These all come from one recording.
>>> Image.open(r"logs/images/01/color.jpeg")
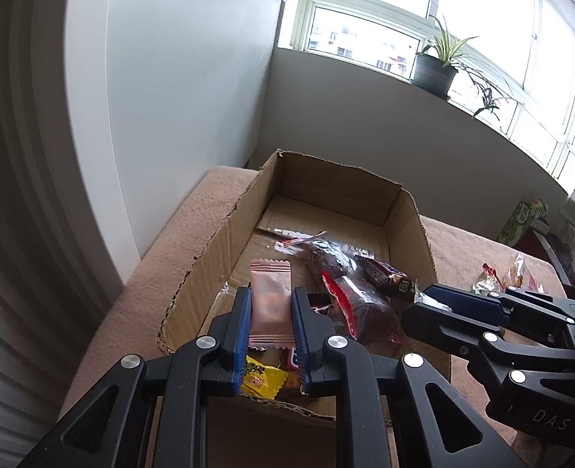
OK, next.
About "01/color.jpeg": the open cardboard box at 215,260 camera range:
16.7 cm
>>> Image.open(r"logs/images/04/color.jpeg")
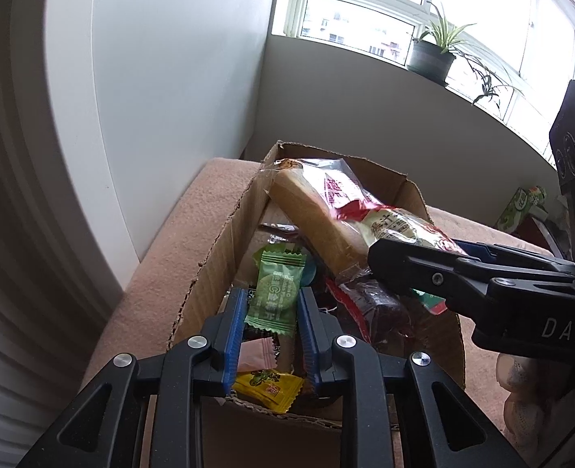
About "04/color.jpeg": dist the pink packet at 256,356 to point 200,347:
7.9 cm
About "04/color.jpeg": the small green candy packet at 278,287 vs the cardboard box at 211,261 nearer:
the small green candy packet
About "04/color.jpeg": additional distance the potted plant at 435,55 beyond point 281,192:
29.5 cm
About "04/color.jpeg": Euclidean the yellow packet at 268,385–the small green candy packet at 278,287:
6.3 cm
